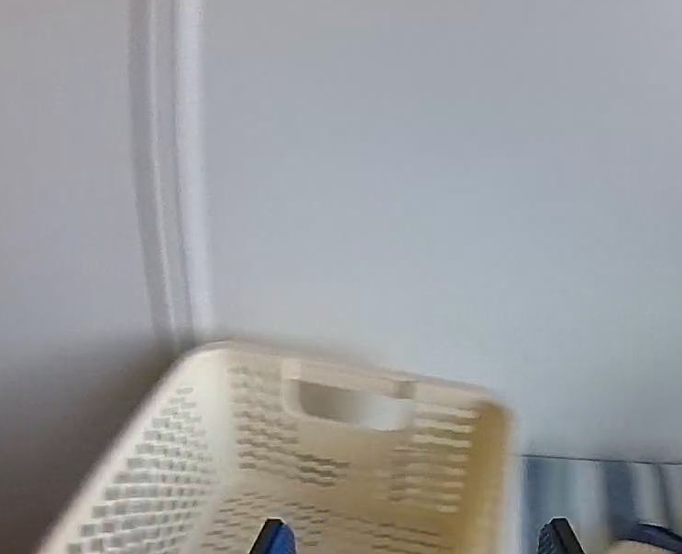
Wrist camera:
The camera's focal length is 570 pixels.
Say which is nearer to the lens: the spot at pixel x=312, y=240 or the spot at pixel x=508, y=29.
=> spot at pixel x=508, y=29
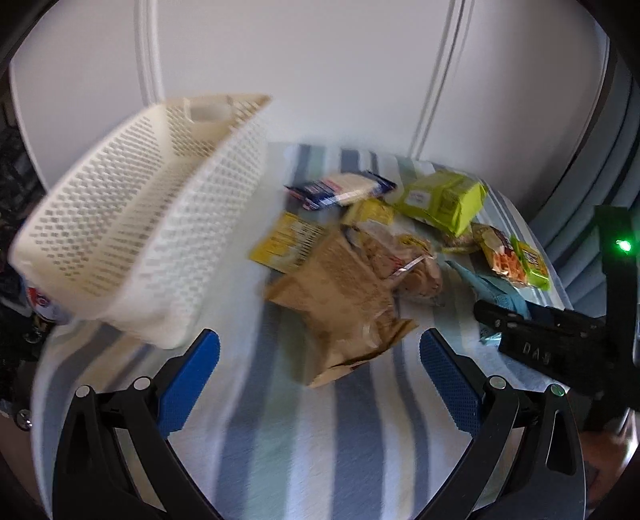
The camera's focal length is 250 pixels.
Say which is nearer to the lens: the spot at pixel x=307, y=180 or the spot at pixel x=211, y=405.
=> spot at pixel x=211, y=405
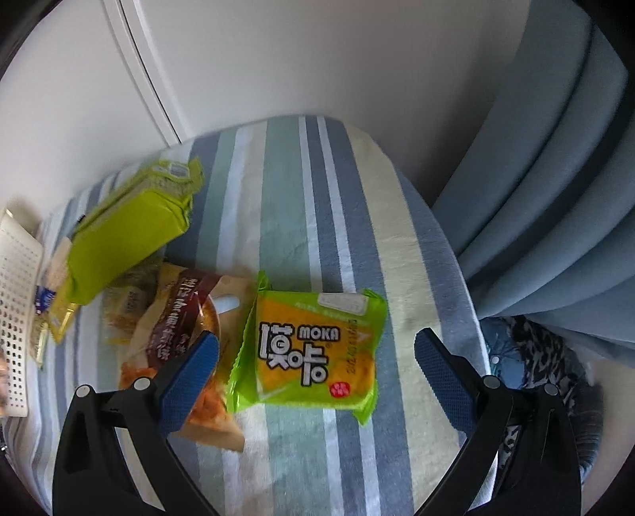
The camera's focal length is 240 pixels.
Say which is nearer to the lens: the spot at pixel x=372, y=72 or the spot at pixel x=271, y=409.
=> spot at pixel x=271, y=409
